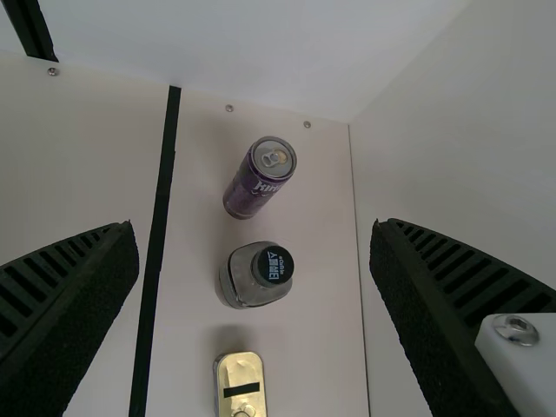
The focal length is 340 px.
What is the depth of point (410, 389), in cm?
41.9
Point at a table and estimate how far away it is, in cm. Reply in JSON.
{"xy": [308, 352], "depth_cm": 47.9}
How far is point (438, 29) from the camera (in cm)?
43.7
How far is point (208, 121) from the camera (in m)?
0.542
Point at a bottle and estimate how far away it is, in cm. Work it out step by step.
Pixel: (241, 285)
Edge pixels: (255, 242), (255, 307)
Apparent span = 307 − 242 = 65 px
Real span ≈ 6.7 cm
Depth = focal length × real span / apparent span = 340 × 6.7 / 65 = 35.0 cm
